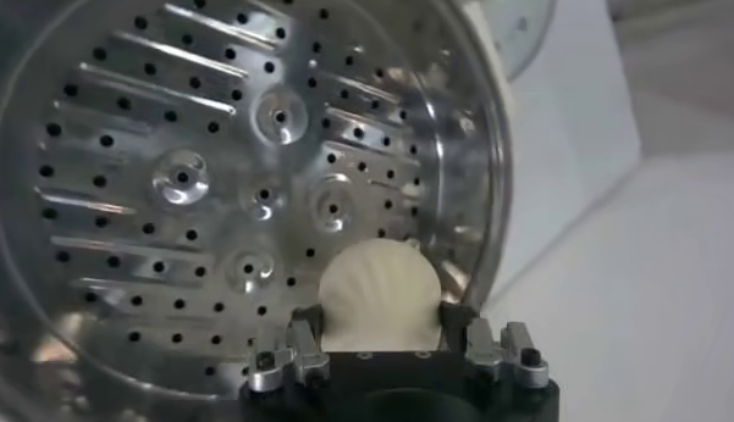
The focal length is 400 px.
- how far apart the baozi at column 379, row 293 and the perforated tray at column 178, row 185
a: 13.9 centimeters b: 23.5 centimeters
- a: 13.9 centimeters
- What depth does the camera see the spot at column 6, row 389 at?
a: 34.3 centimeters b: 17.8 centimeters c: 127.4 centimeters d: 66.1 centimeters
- b: 17.8 centimeters
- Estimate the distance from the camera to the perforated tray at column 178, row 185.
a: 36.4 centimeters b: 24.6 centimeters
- b: 24.6 centimeters
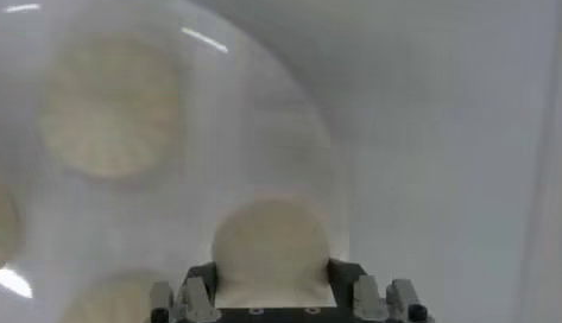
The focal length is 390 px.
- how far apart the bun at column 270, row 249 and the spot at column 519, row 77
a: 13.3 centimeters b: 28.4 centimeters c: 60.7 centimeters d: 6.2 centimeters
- b: 28.4 centimeters
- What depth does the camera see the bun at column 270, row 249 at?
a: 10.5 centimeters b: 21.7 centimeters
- b: 21.7 centimeters
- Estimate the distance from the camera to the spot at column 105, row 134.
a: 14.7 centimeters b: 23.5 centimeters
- b: 23.5 centimeters
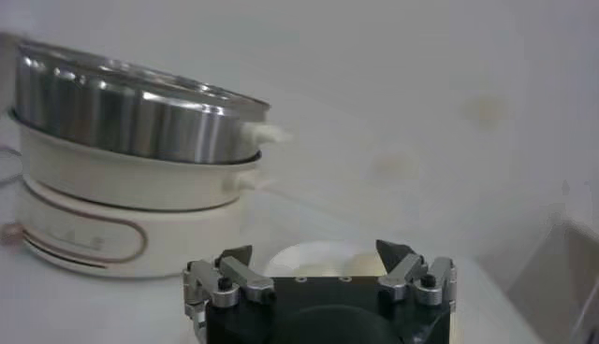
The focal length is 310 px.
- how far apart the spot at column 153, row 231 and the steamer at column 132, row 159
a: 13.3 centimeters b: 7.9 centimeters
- b: 7.9 centimeters
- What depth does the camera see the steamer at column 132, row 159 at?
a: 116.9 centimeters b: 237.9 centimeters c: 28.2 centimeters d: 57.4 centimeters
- c: 28.2 centimeters
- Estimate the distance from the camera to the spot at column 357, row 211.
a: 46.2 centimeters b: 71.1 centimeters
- b: 71.1 centimeters
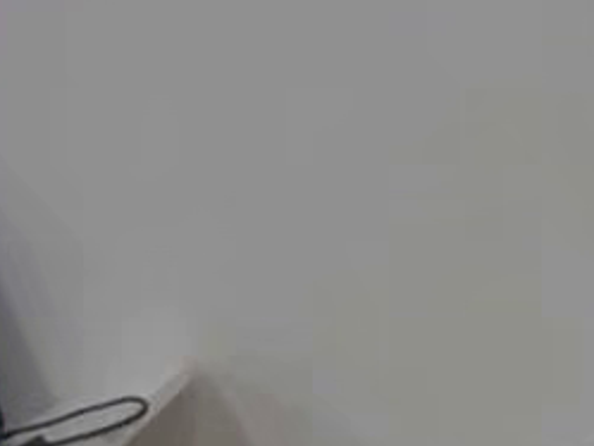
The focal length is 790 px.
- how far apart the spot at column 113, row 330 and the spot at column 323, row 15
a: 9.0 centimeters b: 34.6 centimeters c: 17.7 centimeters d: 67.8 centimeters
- b: 34.6 centimeters
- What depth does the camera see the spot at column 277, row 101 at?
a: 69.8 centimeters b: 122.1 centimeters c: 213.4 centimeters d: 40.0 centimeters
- a: 69.8 centimeters
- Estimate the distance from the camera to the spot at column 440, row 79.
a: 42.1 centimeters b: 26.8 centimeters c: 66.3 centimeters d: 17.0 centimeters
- c: 66.3 centimeters
